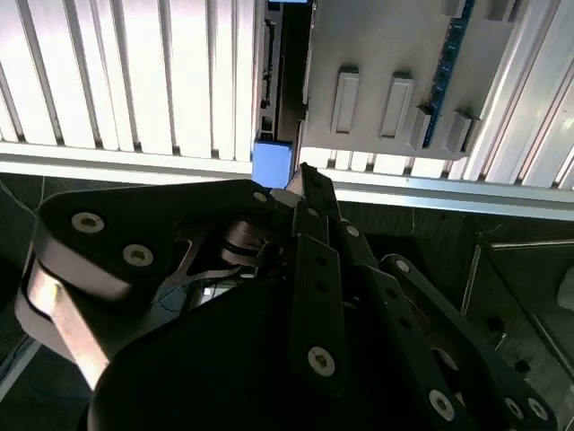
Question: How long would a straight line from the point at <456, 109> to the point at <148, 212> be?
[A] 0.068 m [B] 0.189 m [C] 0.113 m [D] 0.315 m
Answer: [D] 0.315 m

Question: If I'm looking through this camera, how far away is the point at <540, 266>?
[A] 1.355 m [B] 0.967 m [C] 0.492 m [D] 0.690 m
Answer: [A] 1.355 m

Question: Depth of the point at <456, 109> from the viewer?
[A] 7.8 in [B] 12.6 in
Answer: [B] 12.6 in

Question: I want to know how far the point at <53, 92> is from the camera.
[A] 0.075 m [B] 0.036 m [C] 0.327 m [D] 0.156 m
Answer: [C] 0.327 m

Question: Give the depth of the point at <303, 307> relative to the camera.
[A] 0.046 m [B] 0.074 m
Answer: [B] 0.074 m

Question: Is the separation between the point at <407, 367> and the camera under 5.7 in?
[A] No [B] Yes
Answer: [B] Yes

